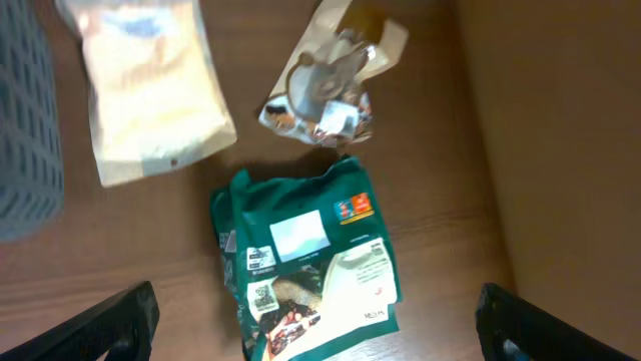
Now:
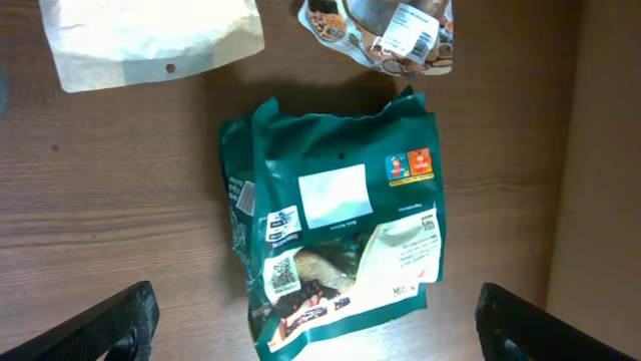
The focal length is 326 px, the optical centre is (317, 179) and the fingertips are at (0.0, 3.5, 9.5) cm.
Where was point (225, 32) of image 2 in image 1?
[209, 134]
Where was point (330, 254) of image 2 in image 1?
[300, 279]
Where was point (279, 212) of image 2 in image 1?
[256, 248]
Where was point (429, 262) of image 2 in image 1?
[384, 281]
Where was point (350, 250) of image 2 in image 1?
[315, 274]
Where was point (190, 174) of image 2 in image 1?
[189, 237]
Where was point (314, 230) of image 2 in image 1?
[286, 263]
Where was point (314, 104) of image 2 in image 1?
[280, 176]
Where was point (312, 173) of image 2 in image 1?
[280, 221]
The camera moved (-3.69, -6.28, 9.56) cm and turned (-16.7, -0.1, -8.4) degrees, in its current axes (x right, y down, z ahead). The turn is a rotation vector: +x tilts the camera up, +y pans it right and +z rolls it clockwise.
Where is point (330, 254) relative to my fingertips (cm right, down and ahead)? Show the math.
Match in image 1: (300, 279)
Lens distortion: small
With the camera's turn undone = (300, 279) rotated by (16.7, 0.1, 8.4) degrees = (294, 178)
Disparity in y = 178 − 254 = -76 px
Pixels from centre = 178 − 179 = -1 px
Depth = (focal length × move down − pixels from centre × move ahead) / disparity = (326 × (-6.28) − (-1) × 9.56) / (-76) = (-2047.28 − (-9.56)) / (-76) = -2037.72 / (-76) = 26.8 cm
Right of the camera = (x − centre x) × depth / focal length = (330 − 317) × 26.8 / 326 = 1.1 cm
Down from the camera = (y − centre y) × depth / focal length = (254 − 179) × 26.8 / 326 = 6.2 cm
From the fingertips = (right, down, depth) − fingertips = (1.1, 6.2, 26.8) − (0.0, 3.5, 9.5) = (1.1, 2.7, 17.3) cm
Between the fingers? no
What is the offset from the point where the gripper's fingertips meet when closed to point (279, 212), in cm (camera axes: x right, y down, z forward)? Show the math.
Match in image 1: (256, 248)
Lens distortion: small
With the camera's turn undone = (256, 248) rotated by (16.7, 0.1, 8.4) degrees = (255, 143)
Disparity in y = 143 − 212 = -69 px
Pixels from centre = 143 − 179 = -36 px
Depth = (focal length × move down − pixels from centre × move ahead) / disparity = (326 × (-6.28) − (-36) × 9.56) / (-69) = (-2047.28 − (-344.16)) / (-69) = -1703.12 / (-69) = 24.7 cm
Right of the camera = (x − centre x) × depth / focal length = (279 − 317) × 24.7 / 326 = -2.9 cm
Down from the camera = (y − centre y) × depth / focal length = (212 − 179) × 24.7 / 326 = 2.5 cm
From the fingertips = (right, down, depth) − fingertips = (-2.9, 2.5, 24.7) − (0.0, 3.5, 9.5) = (-2.9, -1.0, 15.2) cm
Between the fingers? no
